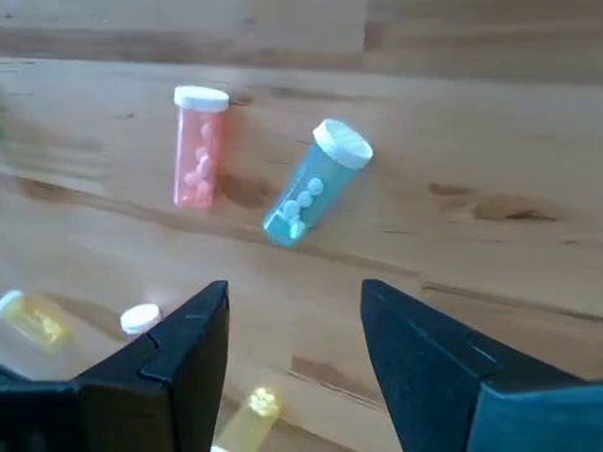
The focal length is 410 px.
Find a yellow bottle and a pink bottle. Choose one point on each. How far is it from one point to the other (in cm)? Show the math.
Yellow bottle: at (24, 309), depth ≈ 36.3 cm
Pink bottle: at (202, 102), depth ≈ 20.3 cm
Gap across the image ≈ 23.0 cm
Depth gap = 36.3 - 20.3 = 16.0 cm
Distance = sqrt(gap across the image^2 + depth gap^2) = sqrt(23.0^2 + 16.0^2) = 28.0 cm
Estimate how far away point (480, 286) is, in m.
0.184
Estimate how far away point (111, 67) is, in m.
0.241
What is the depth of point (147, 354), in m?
0.065
